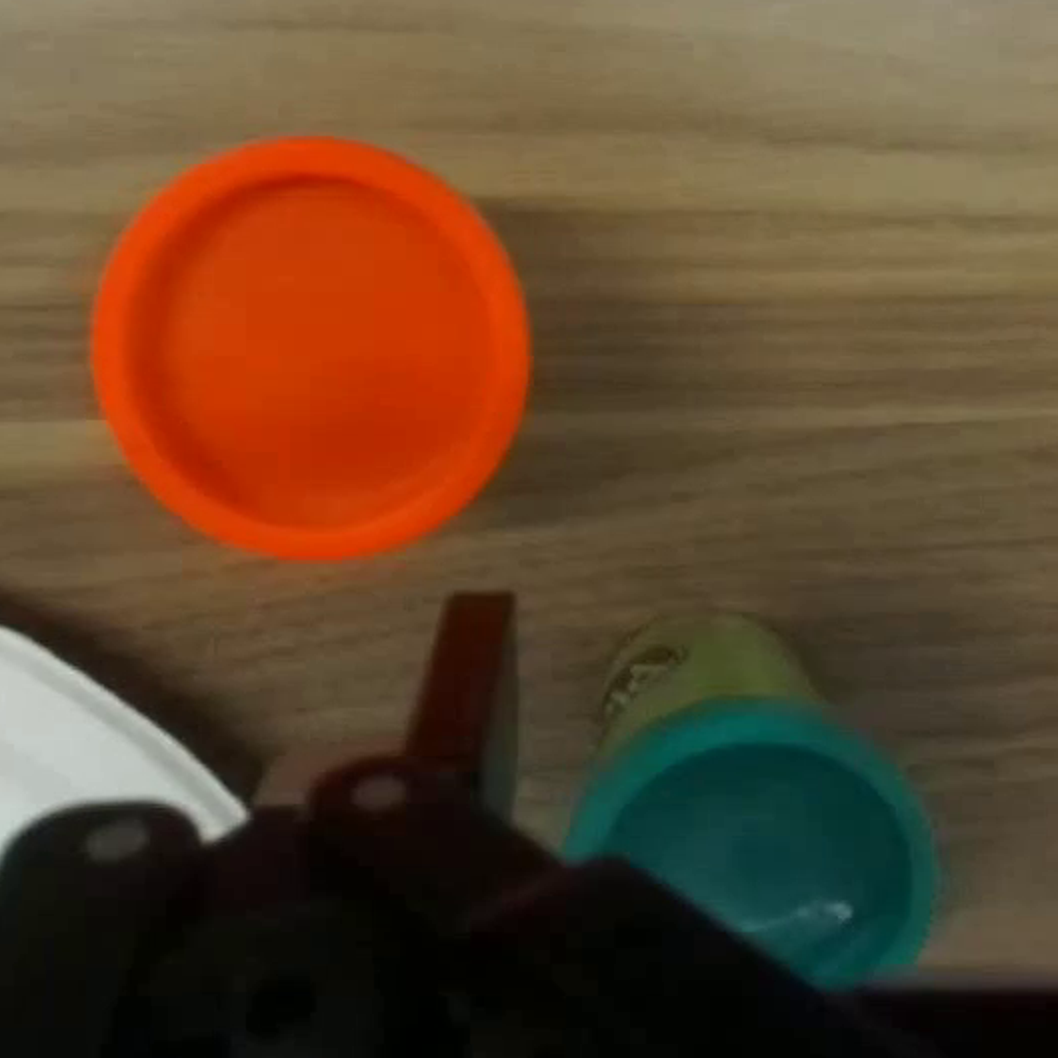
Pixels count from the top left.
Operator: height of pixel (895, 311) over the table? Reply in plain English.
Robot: Its height is 0 millimeters.
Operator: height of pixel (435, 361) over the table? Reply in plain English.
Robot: Its height is 53 millimeters.
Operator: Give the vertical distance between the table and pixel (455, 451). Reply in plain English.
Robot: Its height is 54 millimeters.
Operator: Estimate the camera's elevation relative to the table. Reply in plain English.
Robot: The camera is at 226 millimeters.
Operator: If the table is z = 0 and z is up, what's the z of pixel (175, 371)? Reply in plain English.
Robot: It's 53 millimeters up.
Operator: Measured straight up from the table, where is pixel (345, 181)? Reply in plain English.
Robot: Its height is 53 millimeters.
